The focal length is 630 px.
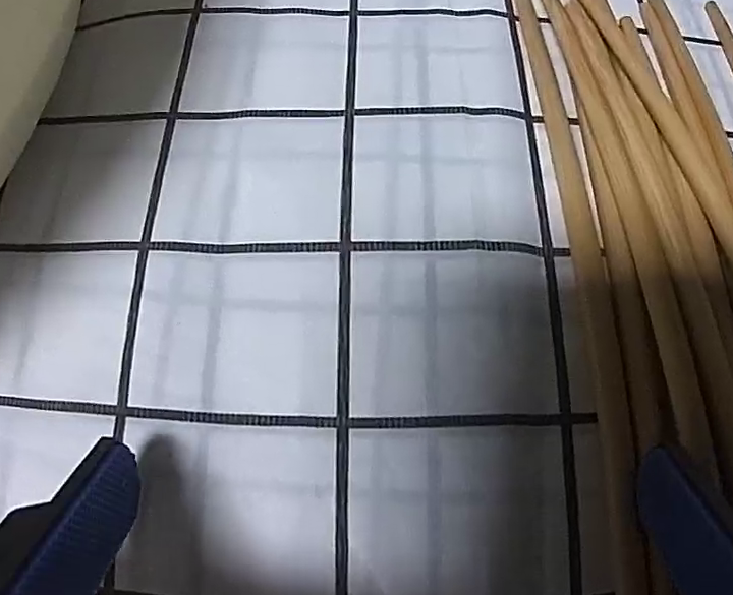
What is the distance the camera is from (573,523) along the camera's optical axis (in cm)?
11.6

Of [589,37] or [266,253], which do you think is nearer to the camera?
[266,253]

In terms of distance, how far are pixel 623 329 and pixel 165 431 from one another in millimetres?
101

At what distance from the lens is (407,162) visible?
0.147 metres

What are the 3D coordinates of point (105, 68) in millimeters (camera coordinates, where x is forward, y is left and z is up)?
(161, 76, 65)

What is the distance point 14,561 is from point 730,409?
0.449 feet

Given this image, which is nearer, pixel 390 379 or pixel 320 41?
pixel 390 379

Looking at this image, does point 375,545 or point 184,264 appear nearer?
point 375,545

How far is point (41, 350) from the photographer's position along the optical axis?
12.9cm

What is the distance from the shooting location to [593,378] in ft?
0.417

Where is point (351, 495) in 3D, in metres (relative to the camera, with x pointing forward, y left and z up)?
(0.119, 0.003, -0.039)

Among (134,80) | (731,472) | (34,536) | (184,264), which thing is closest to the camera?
(34,536)

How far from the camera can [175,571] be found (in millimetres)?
112

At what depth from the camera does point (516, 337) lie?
5.15 inches

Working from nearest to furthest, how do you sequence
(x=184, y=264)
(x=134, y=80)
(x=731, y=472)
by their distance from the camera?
1. (x=731, y=472)
2. (x=184, y=264)
3. (x=134, y=80)

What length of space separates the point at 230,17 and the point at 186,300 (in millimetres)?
89

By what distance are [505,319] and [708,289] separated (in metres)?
0.051

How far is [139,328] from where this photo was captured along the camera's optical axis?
13.2cm

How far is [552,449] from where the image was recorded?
122 mm

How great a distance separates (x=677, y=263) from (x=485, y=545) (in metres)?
0.078

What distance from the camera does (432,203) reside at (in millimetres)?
143

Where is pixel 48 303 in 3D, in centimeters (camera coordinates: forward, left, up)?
(13.4, 7.5, -0.2)

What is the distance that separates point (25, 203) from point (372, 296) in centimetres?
9.4
